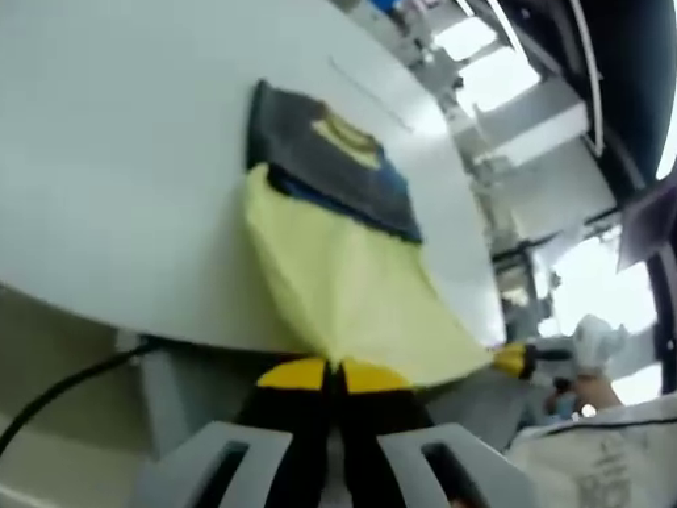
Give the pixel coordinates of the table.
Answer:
(96,157)

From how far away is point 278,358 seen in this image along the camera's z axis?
0.766ft

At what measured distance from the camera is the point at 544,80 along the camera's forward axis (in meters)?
3.252

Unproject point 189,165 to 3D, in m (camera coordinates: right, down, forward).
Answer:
(-0.140, -0.082, 0.228)

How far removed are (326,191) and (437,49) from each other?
271.2 cm

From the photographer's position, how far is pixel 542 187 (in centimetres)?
374.4

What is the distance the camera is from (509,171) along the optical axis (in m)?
3.744

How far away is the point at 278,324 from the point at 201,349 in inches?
2.98

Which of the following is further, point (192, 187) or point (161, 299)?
point (192, 187)

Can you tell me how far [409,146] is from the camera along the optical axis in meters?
0.651

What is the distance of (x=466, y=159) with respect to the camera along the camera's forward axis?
12.213ft

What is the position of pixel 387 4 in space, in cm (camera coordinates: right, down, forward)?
(44.7, -216.7, 169.5)

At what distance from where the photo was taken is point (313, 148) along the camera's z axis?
346mm

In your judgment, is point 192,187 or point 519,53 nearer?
point 192,187

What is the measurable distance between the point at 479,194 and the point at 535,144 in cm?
143.5

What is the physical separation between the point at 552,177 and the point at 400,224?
497.0 centimetres

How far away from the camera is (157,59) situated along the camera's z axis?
21.7cm

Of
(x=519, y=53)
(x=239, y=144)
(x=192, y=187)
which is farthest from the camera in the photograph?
(x=519, y=53)
